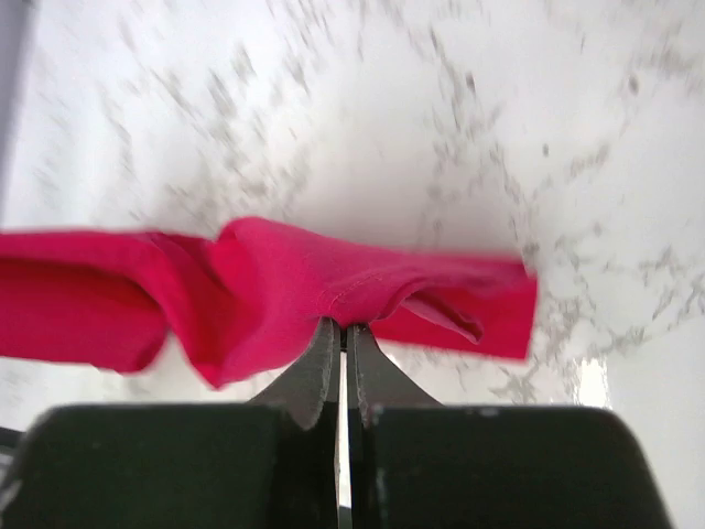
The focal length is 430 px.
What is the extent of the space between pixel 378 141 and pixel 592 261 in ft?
0.709

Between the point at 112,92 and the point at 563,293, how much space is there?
0.612 meters

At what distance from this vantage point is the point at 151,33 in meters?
0.574

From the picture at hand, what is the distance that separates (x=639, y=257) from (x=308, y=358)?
12.32 inches

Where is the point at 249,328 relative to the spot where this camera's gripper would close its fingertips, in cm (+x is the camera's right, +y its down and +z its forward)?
(-9.2, 3.8, 24.9)

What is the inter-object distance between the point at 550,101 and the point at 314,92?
232mm

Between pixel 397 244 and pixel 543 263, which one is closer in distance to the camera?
pixel 543 263

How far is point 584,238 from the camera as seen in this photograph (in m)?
0.334

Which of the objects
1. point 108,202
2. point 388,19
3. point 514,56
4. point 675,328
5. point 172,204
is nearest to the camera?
point 675,328

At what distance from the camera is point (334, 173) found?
0.430 metres

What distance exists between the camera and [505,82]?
0.377 m

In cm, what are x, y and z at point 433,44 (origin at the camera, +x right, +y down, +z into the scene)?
(7.9, -21.2, 40.9)

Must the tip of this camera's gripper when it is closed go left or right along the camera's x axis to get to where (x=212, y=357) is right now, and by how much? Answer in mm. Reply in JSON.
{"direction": "left", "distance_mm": 129}

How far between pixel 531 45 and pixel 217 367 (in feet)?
1.330

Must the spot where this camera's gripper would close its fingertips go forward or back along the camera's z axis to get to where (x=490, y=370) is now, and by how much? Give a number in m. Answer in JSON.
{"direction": "forward", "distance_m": 0.198}

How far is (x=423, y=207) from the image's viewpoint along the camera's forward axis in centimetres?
38.9

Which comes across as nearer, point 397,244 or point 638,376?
point 638,376

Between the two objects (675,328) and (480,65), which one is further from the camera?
(480,65)

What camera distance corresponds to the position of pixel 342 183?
0.426m

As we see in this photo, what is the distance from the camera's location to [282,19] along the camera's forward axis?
488 mm

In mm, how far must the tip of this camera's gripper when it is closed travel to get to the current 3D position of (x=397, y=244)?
254

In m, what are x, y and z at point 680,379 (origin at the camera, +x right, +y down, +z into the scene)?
(0.231, 0.080, 0.298)

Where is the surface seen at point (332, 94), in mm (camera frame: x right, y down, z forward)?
(-19, -178, 446)

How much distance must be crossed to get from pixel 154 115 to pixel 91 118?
123 mm

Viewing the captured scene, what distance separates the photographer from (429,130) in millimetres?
398

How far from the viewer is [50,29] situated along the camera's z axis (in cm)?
67.0

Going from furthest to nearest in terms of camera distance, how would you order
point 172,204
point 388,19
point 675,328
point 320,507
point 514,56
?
1. point 172,204
2. point 388,19
3. point 514,56
4. point 675,328
5. point 320,507
